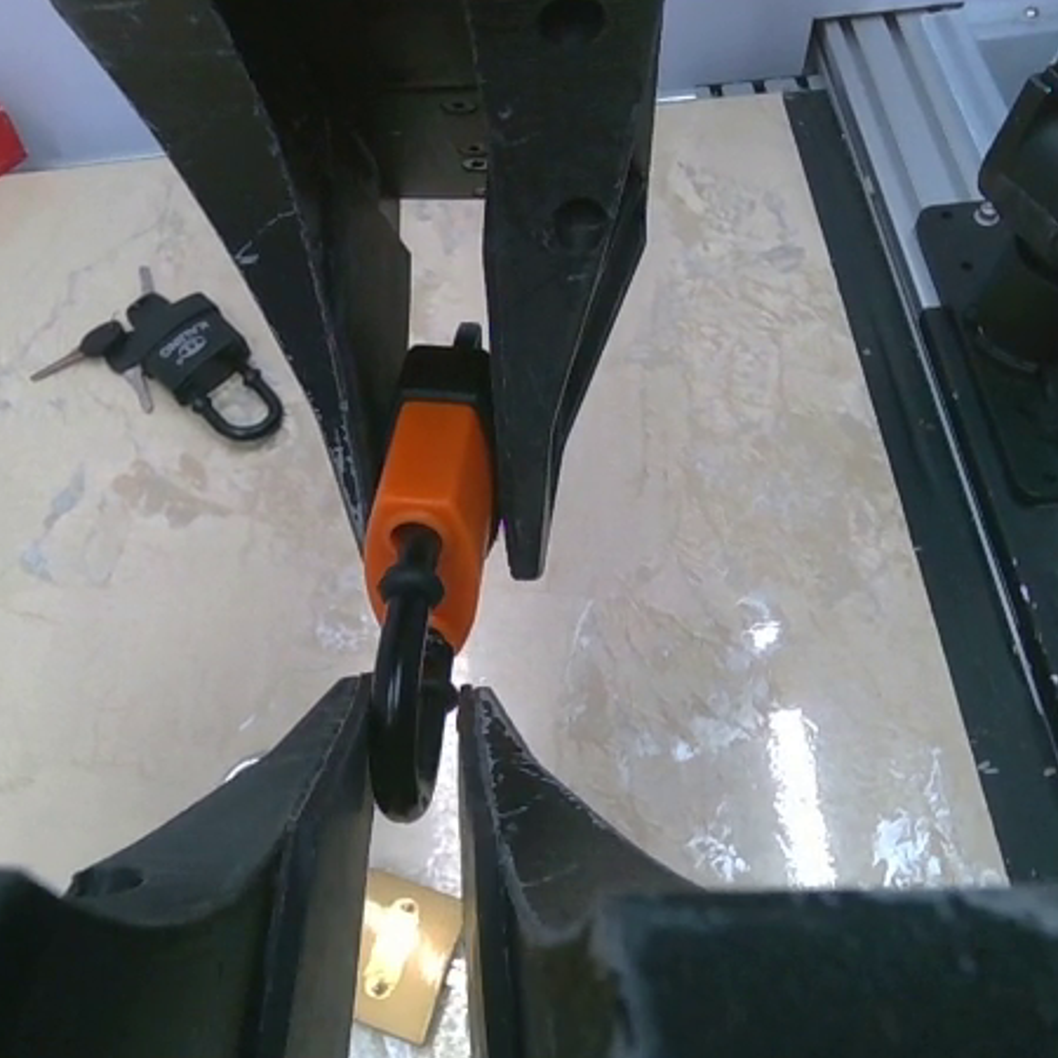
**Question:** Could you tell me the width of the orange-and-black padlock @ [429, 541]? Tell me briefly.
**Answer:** Width-wise, the orange-and-black padlock @ [429, 541] comes in at 2.0 cm.

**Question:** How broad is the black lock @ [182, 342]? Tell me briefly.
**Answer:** Edge to edge, the black lock @ [182, 342] spans 4.9 cm.

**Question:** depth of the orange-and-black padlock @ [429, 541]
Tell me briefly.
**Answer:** From where the picture was taken, the orange-and-black padlock @ [429, 541] is about 14.7 cm away.

